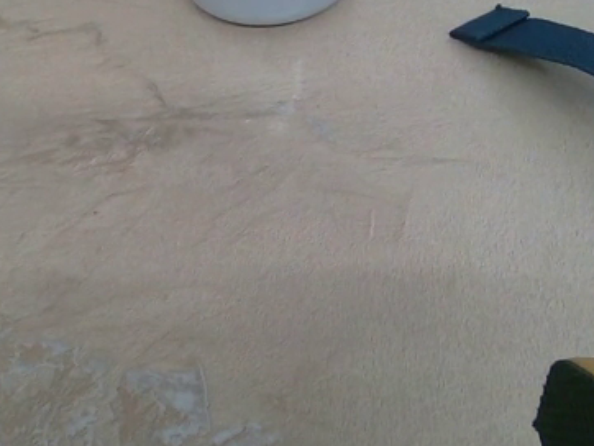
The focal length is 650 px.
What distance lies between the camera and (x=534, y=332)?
0.596 feet

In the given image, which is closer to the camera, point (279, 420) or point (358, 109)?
point (279, 420)

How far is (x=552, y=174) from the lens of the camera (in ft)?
0.695

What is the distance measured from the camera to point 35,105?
23.7 cm

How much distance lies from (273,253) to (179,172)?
0.046 metres

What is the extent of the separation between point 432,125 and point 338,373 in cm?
9.5

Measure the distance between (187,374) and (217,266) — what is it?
0.112 feet

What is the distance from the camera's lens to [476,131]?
223mm

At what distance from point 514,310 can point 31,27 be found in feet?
0.727

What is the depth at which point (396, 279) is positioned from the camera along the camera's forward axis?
0.628 feet

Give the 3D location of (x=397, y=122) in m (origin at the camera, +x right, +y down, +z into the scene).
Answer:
(0.035, -0.035, 0.227)

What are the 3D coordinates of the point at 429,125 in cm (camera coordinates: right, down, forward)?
(4.5, -3.4, 22.6)

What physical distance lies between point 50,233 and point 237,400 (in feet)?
0.272

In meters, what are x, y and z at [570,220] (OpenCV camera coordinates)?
(0.080, -0.001, 0.202)

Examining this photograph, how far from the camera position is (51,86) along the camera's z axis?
0.798 feet

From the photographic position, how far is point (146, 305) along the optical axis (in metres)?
0.187

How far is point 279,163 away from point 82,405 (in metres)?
0.098

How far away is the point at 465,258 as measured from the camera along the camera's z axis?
195mm

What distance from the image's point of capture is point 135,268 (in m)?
0.195
